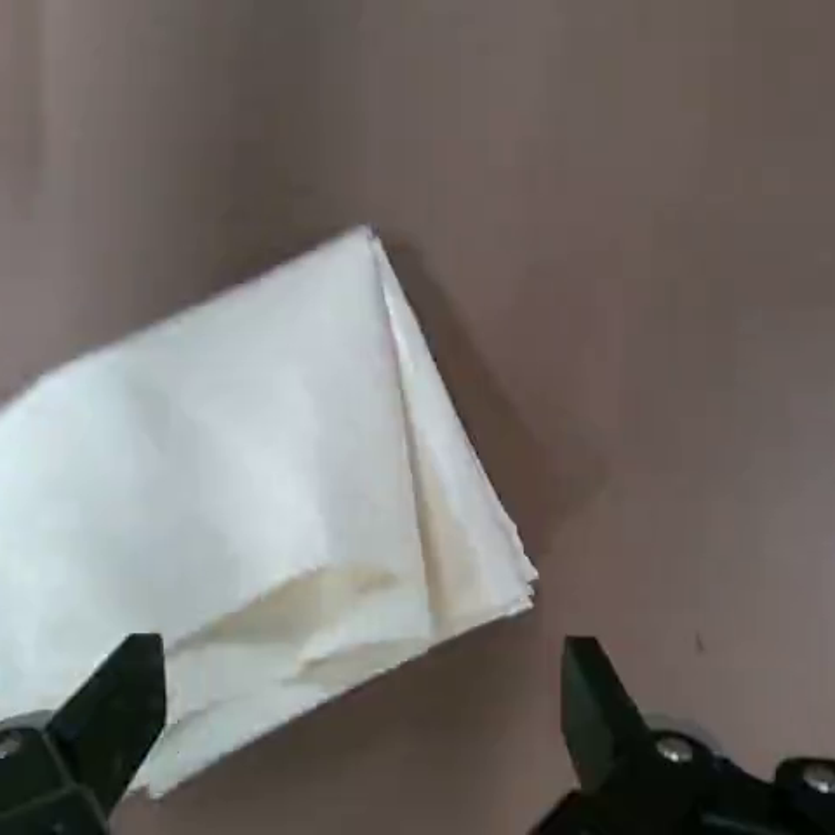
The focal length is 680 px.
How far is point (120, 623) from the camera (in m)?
0.303
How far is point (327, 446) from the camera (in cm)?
28.9
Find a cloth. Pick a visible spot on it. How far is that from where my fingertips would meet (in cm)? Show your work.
Where the fingertips would meet: at (367, 646), depth ≈ 15.6 cm
Cloth: at (227, 505), depth ≈ 29.6 cm
Forward = object depth - fingertip depth = 29.6 - 15.6 = 14.0 cm
Right of the fingertips ≈ -6.9 cm
Down from the fingertips ≈ -1.6 cm
Total distance = √(forward² + right² + down²) = √(14.0² + (-6.9)² + (-1.6)²) = 15.7 cm
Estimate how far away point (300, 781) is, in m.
0.353
